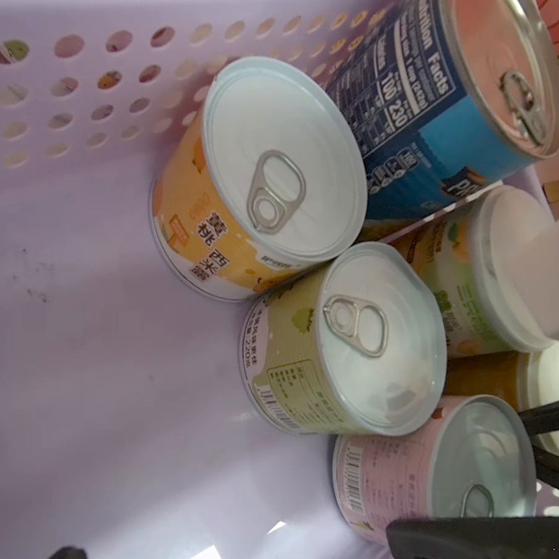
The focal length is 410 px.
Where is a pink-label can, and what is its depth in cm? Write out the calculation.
Pixel: (459, 469)
Opposite edges: (334, 486), (530, 447)
Size in the image = √((530 − 334)² + (486 − 447)²) = 200 px
Actual size ≈ 9.2 cm
Distance from the camera = focal length × actual size ÷ size in the image = 410 × 9.2 ÷ 200 = 18.9 cm
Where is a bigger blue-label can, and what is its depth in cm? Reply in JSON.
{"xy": [447, 91], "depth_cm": 14.6}
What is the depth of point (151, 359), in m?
0.176
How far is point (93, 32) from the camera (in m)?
0.109
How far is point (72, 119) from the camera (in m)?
0.134
